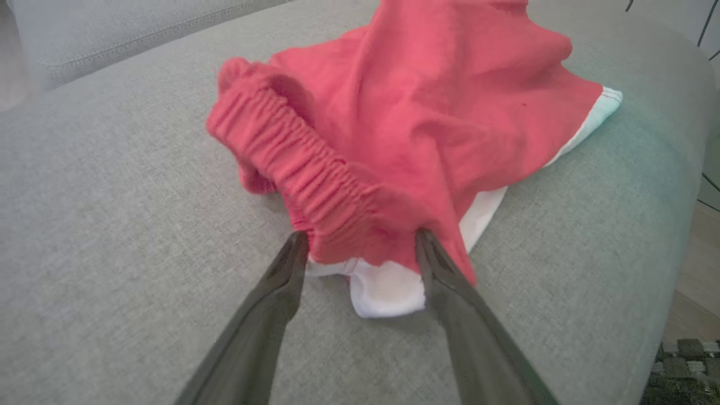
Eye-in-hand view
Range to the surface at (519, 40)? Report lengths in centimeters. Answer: ~18.4 centimeters.
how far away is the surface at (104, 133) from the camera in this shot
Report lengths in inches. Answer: ~6.5 inches.
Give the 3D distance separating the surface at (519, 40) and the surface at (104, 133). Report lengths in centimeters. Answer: ~28.0 centimeters.
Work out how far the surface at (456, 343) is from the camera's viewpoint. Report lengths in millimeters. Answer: ~70 millimeters.
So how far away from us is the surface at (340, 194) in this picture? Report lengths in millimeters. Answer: ~84 millimeters.
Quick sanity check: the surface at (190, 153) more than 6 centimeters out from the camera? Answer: Yes.
